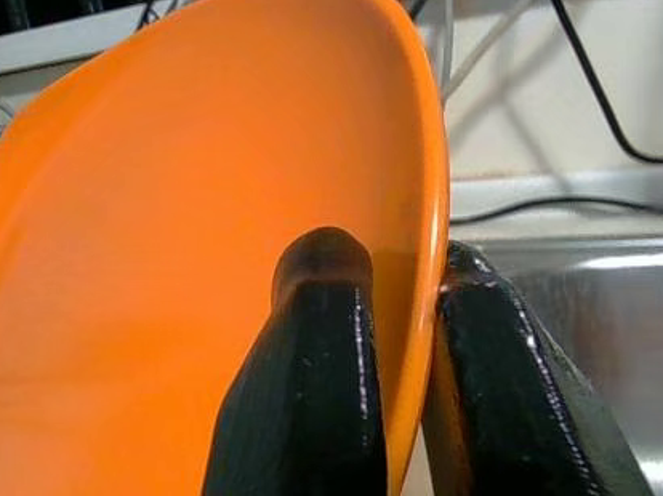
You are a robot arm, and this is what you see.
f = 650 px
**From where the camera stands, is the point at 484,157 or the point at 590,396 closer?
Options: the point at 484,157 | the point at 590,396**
the point at 590,396

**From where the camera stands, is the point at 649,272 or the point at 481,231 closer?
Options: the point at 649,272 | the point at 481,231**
the point at 649,272

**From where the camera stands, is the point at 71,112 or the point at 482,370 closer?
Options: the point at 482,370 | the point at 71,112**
the point at 482,370

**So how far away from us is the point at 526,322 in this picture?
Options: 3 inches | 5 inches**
3 inches

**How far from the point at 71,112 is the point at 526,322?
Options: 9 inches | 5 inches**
9 inches

